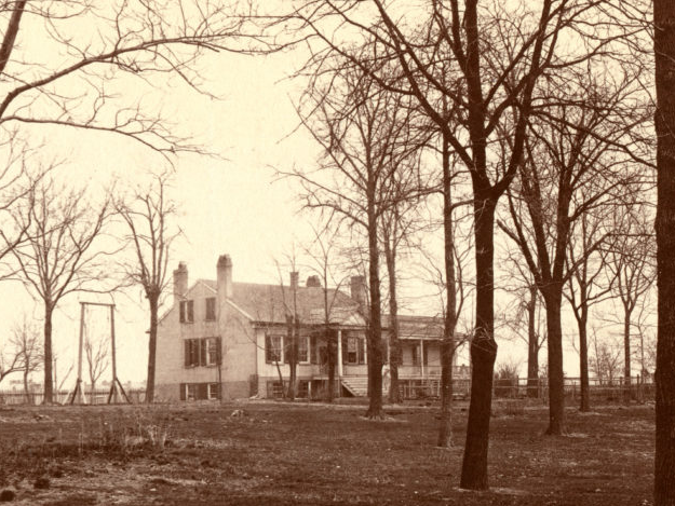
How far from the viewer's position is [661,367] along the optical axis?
19.7ft

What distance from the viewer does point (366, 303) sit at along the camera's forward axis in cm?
3860

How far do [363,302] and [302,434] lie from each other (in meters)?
16.4

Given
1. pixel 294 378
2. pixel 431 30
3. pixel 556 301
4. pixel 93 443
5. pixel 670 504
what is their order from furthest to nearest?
pixel 294 378
pixel 556 301
pixel 93 443
pixel 431 30
pixel 670 504

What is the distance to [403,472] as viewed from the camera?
573 inches

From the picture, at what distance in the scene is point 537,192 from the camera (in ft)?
43.4

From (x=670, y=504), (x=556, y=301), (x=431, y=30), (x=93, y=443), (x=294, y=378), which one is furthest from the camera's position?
(x=294, y=378)

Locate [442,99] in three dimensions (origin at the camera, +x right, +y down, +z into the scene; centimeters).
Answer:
(136, -200, 1179)

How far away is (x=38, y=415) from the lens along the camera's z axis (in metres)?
23.4

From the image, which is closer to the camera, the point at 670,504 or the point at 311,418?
the point at 670,504

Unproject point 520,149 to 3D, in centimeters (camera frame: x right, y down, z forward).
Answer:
(219, -124, 1090)

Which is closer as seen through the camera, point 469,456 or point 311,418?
point 469,456

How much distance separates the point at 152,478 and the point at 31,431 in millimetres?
7708

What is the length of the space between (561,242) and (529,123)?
920 cm

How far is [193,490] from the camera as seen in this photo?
11.7 meters

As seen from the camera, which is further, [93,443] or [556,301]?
[556,301]

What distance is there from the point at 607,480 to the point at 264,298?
35.7m

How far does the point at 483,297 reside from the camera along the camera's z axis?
11.9m

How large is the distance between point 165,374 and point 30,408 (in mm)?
22276

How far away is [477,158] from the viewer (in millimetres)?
11348

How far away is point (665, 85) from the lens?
20.3ft

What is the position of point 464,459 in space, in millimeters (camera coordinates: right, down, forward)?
(1727, 2804, 12130)

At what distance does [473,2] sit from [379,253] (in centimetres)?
1704
